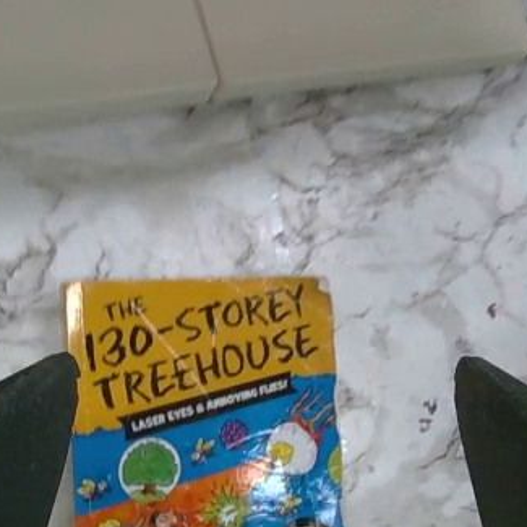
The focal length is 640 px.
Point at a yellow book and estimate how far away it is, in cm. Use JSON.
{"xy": [208, 453], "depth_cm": 30.2}
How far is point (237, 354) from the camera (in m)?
0.314
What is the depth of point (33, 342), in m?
0.299
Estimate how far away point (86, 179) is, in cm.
32.0
